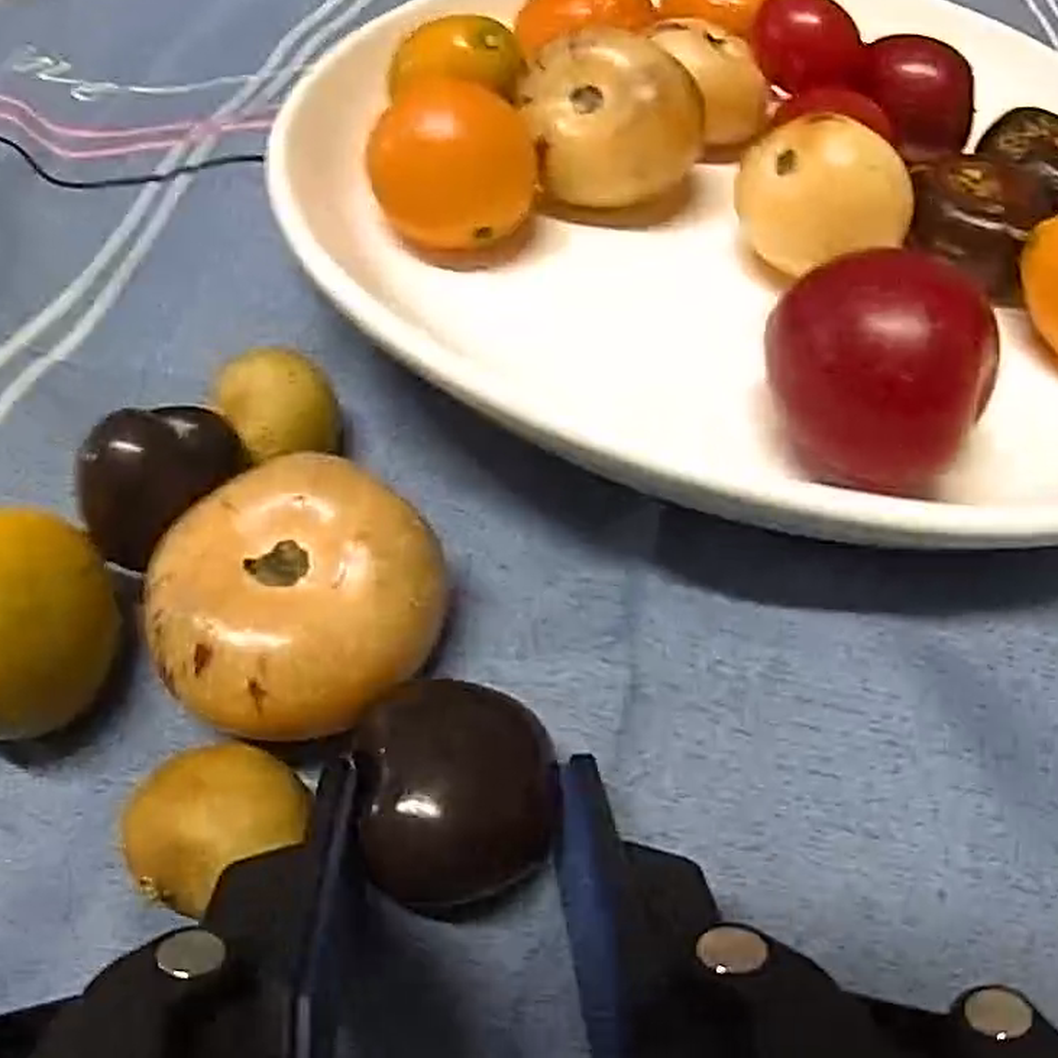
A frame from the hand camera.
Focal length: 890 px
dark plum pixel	<459, 795>
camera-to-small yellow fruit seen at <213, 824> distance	11 cm
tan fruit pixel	<297, 595>
